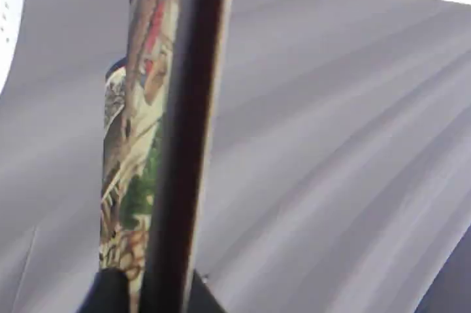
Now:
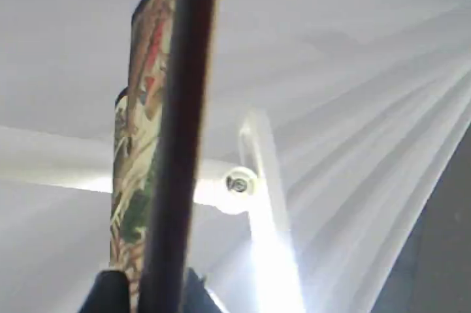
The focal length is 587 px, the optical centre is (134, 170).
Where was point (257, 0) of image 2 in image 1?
out of view
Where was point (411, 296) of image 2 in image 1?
hidden
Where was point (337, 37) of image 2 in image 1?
out of view
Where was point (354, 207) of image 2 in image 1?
[468, 121]
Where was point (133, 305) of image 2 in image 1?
on the gripper
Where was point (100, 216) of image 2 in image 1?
hidden
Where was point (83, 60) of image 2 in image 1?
out of view
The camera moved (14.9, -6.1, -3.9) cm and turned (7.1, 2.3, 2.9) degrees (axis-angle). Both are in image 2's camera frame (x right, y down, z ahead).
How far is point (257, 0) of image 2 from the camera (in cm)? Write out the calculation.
Same point in image 1: out of view, so can't triangulate
Depth ~ 105.5 cm
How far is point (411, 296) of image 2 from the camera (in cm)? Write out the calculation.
Same point in image 1: hidden, so can't triangulate
Depth ~ 390.5 cm
